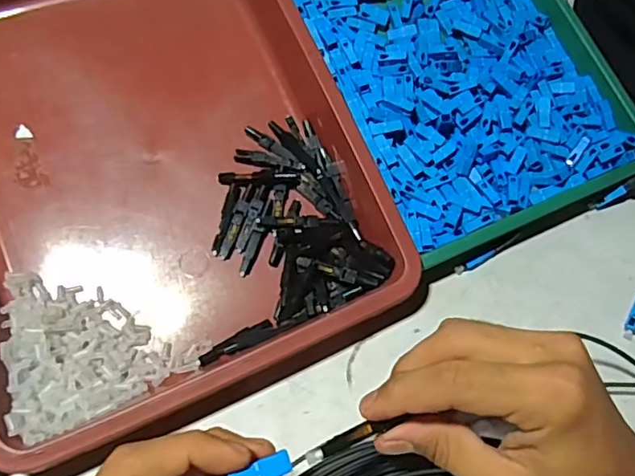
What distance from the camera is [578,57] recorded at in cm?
45.3

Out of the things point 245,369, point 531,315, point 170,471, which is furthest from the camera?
point 531,315

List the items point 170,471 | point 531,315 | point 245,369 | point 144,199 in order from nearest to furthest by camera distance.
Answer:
point 170,471, point 245,369, point 531,315, point 144,199

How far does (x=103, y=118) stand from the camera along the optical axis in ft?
1.426

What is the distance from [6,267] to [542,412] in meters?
0.342

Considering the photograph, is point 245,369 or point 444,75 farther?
point 444,75

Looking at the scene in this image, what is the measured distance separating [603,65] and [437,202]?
186mm

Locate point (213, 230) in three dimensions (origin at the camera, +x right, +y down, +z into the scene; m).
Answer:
(-0.072, -0.006, 0.412)

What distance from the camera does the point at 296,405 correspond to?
0.362 m

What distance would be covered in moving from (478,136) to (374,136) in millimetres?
86

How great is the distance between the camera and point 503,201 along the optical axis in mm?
411

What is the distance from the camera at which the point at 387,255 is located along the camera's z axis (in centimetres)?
37.7

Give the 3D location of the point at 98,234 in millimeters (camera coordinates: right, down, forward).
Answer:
(-149, -3, 410)

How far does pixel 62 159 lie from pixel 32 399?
0.550 feet

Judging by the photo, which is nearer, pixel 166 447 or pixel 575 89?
pixel 166 447

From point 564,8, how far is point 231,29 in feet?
0.910

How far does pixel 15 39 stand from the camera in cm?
43.9

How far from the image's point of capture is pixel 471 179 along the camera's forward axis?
42.4 cm

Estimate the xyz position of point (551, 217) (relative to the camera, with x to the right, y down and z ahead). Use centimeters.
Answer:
(18.3, -1.6, 42.1)

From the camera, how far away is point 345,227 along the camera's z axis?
1.343 ft

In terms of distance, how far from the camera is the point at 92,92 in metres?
0.439

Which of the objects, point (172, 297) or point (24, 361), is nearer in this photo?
point (24, 361)

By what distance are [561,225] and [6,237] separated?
1.302 ft
